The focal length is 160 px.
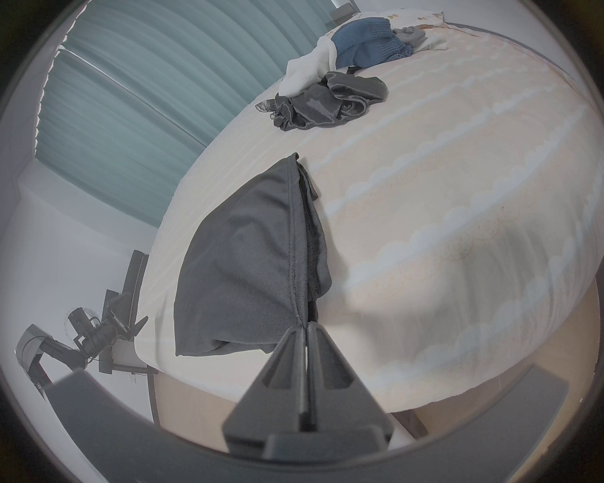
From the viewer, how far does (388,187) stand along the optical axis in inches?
5.29

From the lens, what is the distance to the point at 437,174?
11.0 cm

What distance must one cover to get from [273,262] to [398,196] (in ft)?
0.412

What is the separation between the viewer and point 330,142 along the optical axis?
20.6 centimetres

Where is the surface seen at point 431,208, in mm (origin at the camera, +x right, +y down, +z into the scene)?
(102, -26, 106)

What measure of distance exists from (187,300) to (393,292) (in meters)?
0.281

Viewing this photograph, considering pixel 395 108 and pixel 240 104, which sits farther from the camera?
pixel 240 104

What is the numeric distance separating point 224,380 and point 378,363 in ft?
0.622

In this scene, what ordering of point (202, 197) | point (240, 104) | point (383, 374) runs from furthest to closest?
point (240, 104), point (202, 197), point (383, 374)

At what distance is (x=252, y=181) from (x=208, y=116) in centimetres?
159.3

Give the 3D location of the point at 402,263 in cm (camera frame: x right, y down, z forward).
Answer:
(7.3, 1.6, 10.6)

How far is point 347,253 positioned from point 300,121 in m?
0.271

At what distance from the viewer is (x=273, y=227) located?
6.59 inches

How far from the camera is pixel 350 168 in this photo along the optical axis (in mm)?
169

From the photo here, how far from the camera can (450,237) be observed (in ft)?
0.299

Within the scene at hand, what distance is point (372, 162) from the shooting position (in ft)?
0.508

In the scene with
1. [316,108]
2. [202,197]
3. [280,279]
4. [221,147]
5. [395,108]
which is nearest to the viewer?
[280,279]

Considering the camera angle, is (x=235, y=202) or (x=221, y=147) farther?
(x=221, y=147)

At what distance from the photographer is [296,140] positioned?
26.2 centimetres

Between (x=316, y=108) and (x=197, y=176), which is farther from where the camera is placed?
(x=197, y=176)

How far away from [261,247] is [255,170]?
0.681ft

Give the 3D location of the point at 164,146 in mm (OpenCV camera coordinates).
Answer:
(-1386, -970, 1191)

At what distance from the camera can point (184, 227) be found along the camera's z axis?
0.481 m
